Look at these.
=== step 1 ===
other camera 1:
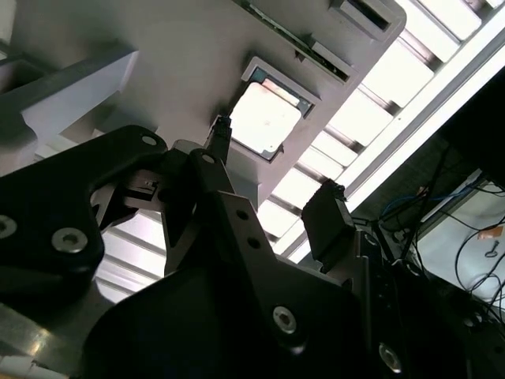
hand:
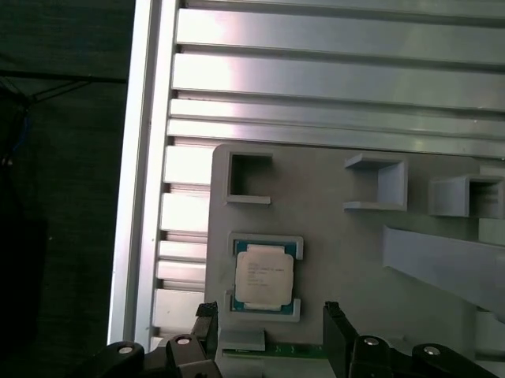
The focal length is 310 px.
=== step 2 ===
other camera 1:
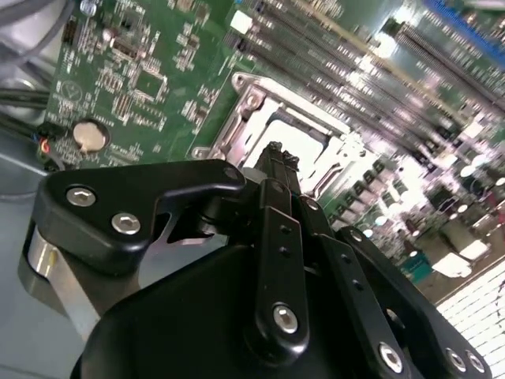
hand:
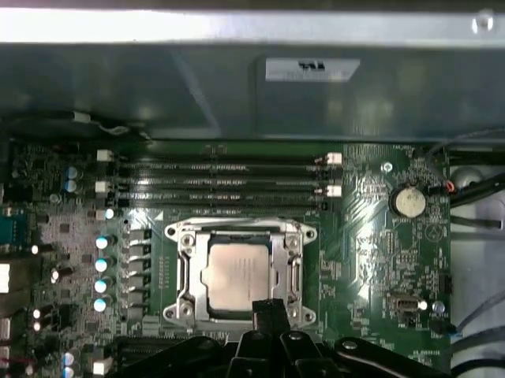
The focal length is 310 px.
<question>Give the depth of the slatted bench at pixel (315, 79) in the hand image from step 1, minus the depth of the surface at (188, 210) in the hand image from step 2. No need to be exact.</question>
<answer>5 cm</answer>
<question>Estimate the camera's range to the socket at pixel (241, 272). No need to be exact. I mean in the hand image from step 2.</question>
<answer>about 20 cm</answer>
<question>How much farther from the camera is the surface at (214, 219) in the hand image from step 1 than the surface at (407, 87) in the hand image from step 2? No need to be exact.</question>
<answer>14 cm</answer>
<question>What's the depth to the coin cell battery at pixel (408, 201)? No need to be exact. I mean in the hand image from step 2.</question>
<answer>about 21 cm</answer>
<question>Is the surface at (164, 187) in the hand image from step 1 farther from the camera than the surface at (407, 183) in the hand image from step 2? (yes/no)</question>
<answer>yes</answer>
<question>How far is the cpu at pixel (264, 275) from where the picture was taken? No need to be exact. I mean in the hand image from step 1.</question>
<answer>about 24 cm</answer>
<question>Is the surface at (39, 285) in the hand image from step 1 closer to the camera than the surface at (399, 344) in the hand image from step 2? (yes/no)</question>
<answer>no</answer>
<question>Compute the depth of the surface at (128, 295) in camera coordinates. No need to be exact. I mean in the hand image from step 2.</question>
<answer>about 21 cm</answer>
